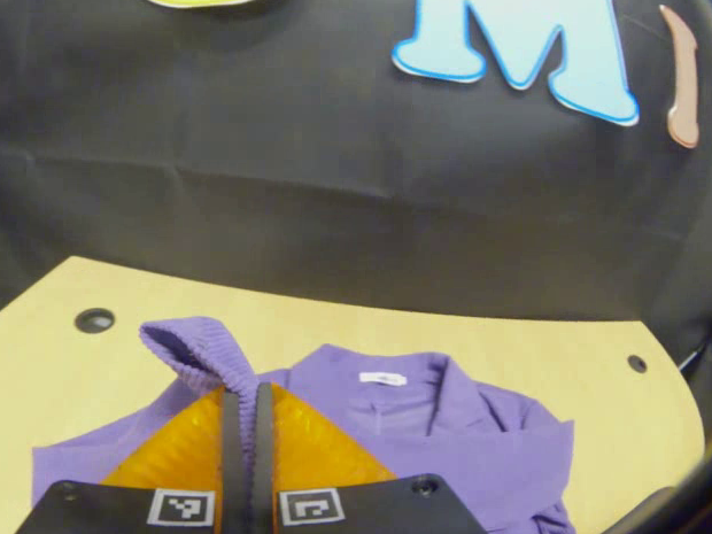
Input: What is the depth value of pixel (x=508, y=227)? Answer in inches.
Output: 21.0 in, roughly.
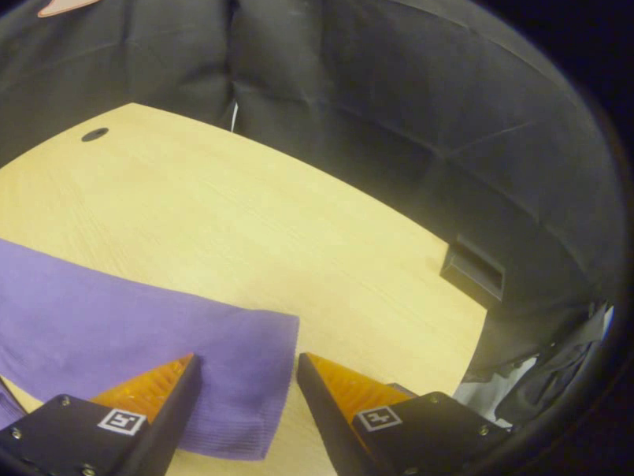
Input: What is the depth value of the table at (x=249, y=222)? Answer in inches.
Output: 8.4 in, roughly.
